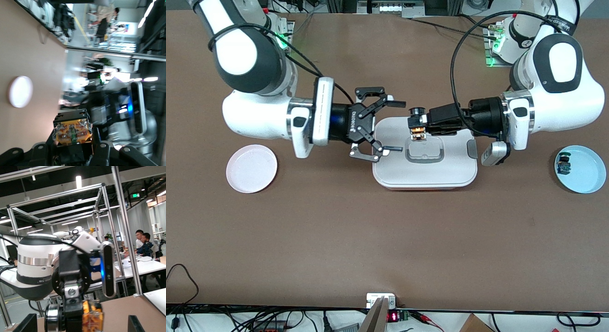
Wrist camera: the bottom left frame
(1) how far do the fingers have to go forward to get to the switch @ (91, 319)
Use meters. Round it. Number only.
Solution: 0.09
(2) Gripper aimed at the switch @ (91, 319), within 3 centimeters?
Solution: No
